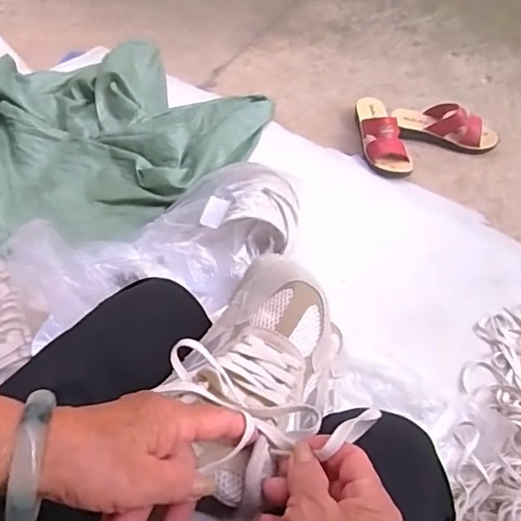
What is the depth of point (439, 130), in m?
1.104
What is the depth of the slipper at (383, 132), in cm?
112.4
